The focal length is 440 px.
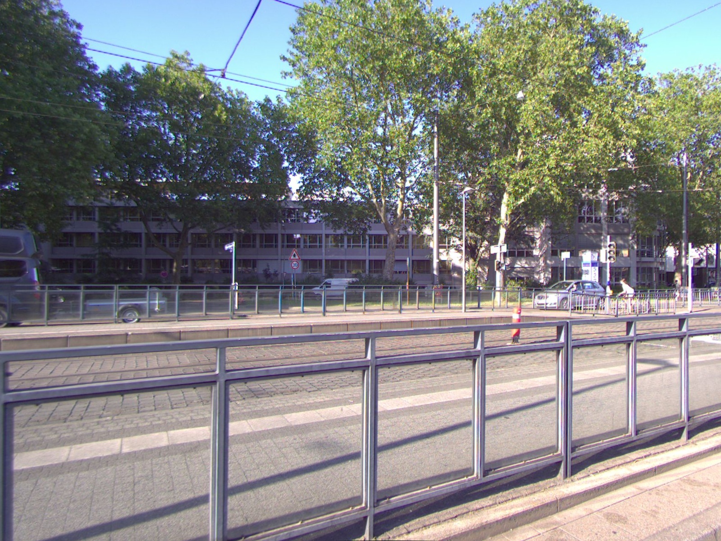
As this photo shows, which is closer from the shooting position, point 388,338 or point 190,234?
point 388,338

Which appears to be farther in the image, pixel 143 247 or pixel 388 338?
pixel 143 247

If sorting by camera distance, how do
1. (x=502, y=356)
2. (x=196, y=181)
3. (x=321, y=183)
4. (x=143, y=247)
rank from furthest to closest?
(x=143, y=247), (x=196, y=181), (x=321, y=183), (x=502, y=356)

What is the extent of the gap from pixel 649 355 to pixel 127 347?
9601 millimetres

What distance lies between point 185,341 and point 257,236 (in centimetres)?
4810

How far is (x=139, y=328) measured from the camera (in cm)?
981

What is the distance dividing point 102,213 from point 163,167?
1187cm

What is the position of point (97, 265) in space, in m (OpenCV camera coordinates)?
(-32.01, -0.56, 56.75)

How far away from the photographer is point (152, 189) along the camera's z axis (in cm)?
4161

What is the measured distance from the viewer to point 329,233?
200 ft

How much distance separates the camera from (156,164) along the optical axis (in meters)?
48.4

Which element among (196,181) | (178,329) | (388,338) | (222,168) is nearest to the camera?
(178,329)

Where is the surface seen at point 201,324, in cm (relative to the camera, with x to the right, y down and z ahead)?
(-362, 120, 1046)

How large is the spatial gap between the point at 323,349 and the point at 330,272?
4319 centimetres

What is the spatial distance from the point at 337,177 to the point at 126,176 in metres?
18.8

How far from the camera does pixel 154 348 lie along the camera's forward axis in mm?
9306

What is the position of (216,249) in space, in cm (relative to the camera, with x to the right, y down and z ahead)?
(-1775, -250, 5672)

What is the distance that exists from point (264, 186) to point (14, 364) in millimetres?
39270

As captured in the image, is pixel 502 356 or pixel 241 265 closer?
pixel 502 356

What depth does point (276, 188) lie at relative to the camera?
46176 millimetres

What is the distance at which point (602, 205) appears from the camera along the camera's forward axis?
53451 mm

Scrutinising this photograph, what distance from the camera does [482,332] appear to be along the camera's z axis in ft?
38.7

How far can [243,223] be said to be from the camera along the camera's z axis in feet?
156
